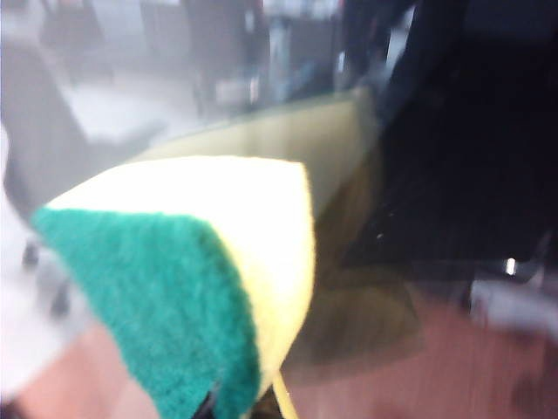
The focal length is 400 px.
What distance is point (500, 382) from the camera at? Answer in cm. 59.8 cm.
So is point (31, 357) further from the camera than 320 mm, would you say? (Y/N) Y.
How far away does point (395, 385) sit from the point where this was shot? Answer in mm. 589 mm.
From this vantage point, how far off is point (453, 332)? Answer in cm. 67.5 cm.
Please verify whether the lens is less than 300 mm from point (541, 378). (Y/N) N.
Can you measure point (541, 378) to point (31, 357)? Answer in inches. 30.3 in.
